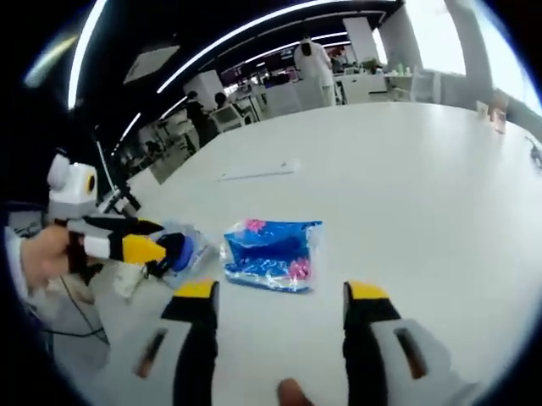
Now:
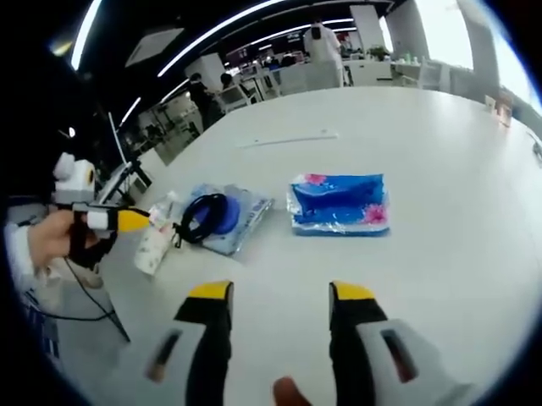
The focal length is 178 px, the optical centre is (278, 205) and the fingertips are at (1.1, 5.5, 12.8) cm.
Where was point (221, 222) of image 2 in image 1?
[177, 260]
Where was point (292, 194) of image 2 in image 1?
[226, 244]
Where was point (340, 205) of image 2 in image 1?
[269, 256]
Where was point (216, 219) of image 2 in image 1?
[174, 257]
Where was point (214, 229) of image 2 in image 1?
[172, 265]
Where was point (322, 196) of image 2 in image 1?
[250, 248]
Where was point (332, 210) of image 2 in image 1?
[261, 260]
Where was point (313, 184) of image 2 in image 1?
[251, 232]
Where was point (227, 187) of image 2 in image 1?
[187, 227]
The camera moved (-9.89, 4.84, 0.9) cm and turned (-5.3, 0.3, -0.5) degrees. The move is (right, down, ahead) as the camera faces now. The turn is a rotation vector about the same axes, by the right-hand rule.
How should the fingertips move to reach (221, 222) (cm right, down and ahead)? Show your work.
In image 1: (177, 260)
Lens distortion: too large to triangulate
Depth ≈ 28.1 cm
Right of the camera ≈ -9.4 cm
Down from the camera ≈ 2.7 cm
From the fingertips = (right, down, depth) − fingertips = (-9.4, 2.7, 28.1) − (1.1, 5.5, 12.8) = (-10.5, -2.8, 15.3) cm
Between the fingers? no
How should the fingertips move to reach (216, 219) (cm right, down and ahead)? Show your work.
In image 1: (174, 257)
Lens distortion: too large to triangulate
Depth ≈ 27.9 cm
Right of the camera ≈ -10.2 cm
Down from the camera ≈ 2.3 cm
From the fingertips = (right, down, depth) − fingertips = (-10.2, 2.3, 27.9) − (1.1, 5.5, 12.8) = (-11.3, -3.2, 15.1) cm
Between the fingers? no
